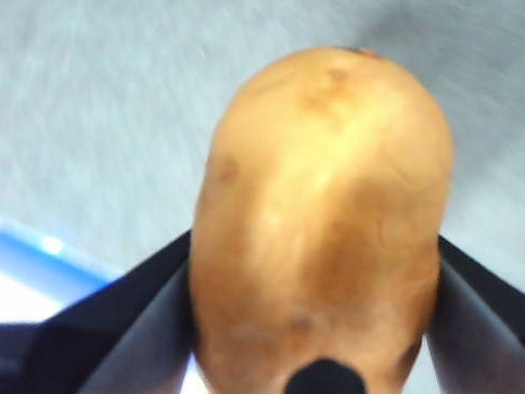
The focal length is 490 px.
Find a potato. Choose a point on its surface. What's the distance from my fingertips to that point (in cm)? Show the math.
Where the fingertips would meet: pixel (318, 233), depth ≈ 13.4 cm
Potato: pixel (321, 205), depth ≈ 8.3 cm
Forward = object depth - fingertip depth = 8.3 - 13.4 = -5.1 cm
Right of the fingertips ≈ 0.1 cm
Down from the fingertips ≈ -1.5 cm
Distance = √(forward² + right² + down²) = √((-5.1)² + 0.1² + (-1.5)²) = 5.3 cm
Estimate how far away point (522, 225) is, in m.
0.191
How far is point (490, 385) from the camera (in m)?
0.088
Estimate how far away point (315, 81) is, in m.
0.094
